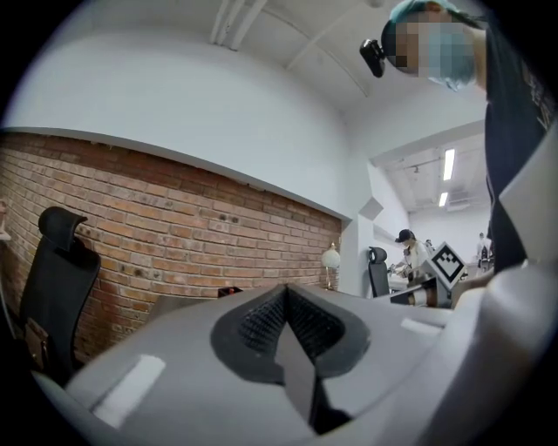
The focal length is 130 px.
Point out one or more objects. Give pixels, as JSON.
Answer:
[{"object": "pen holder", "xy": [228, 292]}]

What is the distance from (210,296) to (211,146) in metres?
0.77

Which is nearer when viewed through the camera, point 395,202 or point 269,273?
point 269,273

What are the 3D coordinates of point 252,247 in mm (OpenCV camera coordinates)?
(-166, 156, 762)

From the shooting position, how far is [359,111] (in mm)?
1375

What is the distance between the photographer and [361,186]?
1.19m

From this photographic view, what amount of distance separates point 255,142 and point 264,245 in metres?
0.63

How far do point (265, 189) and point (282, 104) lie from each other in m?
0.80

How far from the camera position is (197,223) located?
61.1 cm

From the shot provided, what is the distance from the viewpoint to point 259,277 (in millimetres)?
759

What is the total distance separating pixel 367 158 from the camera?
122.2cm

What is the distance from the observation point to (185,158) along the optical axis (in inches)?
20.19

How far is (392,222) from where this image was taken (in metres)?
2.17

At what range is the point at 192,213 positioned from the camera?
1.970 feet

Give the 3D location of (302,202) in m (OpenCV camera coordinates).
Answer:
(0.159, -0.140, 0.942)

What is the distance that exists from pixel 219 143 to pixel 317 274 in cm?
115.2

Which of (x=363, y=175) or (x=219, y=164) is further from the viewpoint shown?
(x=363, y=175)

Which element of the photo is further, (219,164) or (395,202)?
(395,202)
